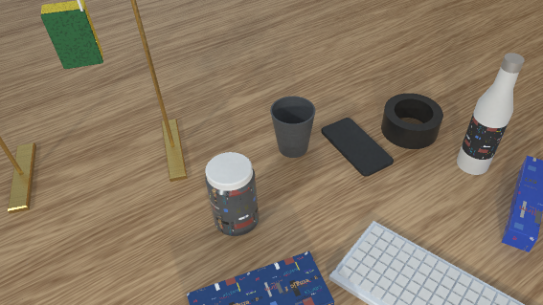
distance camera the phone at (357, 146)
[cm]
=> 89.1 centimeters
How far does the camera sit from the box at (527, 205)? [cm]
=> 73.5 centimeters
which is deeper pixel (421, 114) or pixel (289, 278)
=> pixel (421, 114)
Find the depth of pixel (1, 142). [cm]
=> 81.3 centimeters
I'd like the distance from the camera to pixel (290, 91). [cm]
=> 103.4 centimeters
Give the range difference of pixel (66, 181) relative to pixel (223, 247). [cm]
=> 11.7 centimeters
